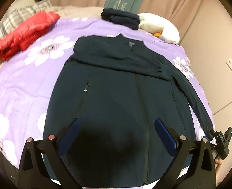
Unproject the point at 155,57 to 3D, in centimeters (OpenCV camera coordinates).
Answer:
(23.3, -21.4, 46.7)

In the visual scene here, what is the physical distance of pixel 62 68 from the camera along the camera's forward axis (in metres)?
0.265

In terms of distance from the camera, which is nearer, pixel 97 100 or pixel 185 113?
pixel 97 100

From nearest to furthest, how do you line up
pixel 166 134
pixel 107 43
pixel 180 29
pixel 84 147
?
pixel 166 134 < pixel 84 147 < pixel 107 43 < pixel 180 29

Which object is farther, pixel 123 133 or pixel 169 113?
pixel 169 113

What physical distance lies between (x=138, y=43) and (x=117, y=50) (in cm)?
20.2

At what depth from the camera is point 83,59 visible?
301 millimetres

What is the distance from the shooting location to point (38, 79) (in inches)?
8.86

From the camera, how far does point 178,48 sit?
2.137 ft

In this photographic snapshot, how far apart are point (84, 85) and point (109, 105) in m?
0.091

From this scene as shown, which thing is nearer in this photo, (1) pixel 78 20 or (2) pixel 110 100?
(2) pixel 110 100

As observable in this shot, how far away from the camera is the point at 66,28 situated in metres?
0.446

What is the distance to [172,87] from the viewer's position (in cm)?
35.9

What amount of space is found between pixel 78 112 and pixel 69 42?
0.388 m

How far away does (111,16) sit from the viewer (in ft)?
1.625

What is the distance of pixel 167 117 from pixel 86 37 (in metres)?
0.477

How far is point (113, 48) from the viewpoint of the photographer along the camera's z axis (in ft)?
1.277

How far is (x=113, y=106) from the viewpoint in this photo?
238 millimetres

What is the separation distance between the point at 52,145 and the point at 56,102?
0.566ft

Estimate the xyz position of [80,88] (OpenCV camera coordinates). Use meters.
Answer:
(-0.100, -0.016, 0.242)

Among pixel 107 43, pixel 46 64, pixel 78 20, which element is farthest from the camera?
pixel 78 20

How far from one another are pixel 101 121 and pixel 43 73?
0.265m

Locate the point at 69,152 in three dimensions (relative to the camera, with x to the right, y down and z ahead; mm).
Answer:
(-98, 123, 148)
